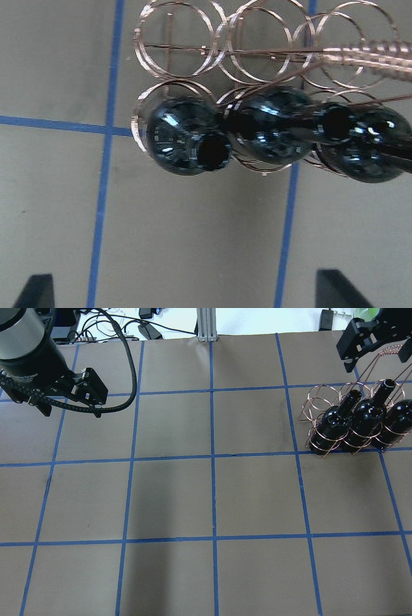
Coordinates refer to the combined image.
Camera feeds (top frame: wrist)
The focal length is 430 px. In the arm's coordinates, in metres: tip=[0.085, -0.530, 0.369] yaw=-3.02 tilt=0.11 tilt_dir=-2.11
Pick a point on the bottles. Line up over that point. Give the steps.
Bottles: pixel (273, 128)
Where the gripper would land: (140, 169)
Offset right in the image ≈ 0.104 m
Offset up in the image ≈ 0.053 m
Image right, in the arm's axes = (cos(yaw), sin(yaw)) = (cos(-3.02), sin(-3.02)) = (-0.993, -0.121)
Image up, in the arm's axes = (-sin(yaw), cos(yaw)) = (0.121, -0.993)
Move = offset right · image right + offset up · image up = 0.104 · (-0.993, -0.121) + 0.053 · (0.121, -0.993) = (-0.097, -0.065) m
Goal = tip + move = (0.085, -0.530) + (-0.097, -0.065) = (-0.012, -0.595) m
Distance to move = √((-0.097)² + (-0.065)²) = 0.117 m
Lined up before the move (within 0.02 m)? 0.117 ≥ 0.02, so no
